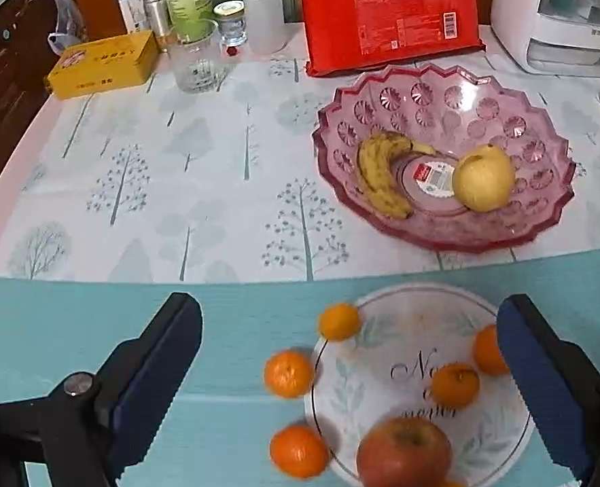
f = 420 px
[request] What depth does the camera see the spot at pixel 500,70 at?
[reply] Approximately 56.7 cm
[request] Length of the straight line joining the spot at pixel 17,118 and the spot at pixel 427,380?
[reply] Approximately 170.0 cm
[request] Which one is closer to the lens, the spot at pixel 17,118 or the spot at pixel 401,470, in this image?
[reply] The spot at pixel 401,470
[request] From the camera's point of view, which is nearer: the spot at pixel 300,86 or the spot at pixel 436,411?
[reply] The spot at pixel 436,411
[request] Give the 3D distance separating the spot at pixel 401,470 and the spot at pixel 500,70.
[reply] Approximately 58.8 cm
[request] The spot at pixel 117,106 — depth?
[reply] Approximately 58.2 cm
